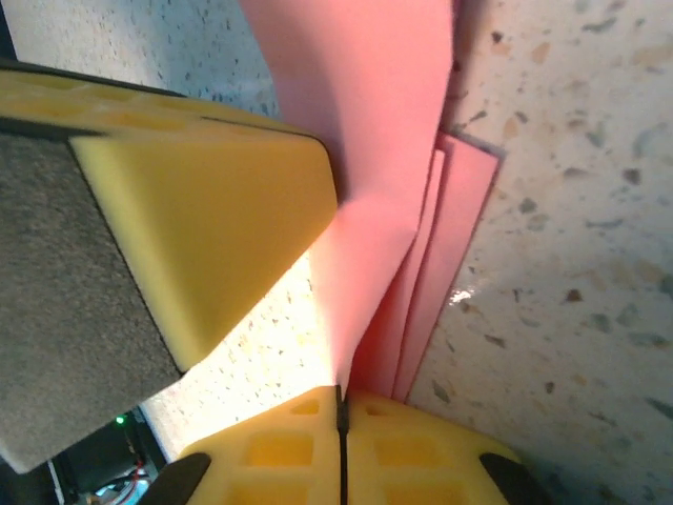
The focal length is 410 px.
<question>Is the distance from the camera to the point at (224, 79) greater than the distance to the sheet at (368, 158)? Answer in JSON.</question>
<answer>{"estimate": true}</answer>
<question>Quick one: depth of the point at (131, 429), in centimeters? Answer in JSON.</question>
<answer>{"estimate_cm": 40}</answer>
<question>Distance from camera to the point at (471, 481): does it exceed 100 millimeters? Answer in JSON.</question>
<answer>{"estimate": false}</answer>
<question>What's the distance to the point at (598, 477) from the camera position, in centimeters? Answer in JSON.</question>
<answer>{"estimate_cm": 5}</answer>
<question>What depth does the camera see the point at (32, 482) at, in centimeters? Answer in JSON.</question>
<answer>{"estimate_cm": 34}</answer>
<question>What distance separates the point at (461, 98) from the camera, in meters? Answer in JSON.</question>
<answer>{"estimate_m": 0.06}</answer>
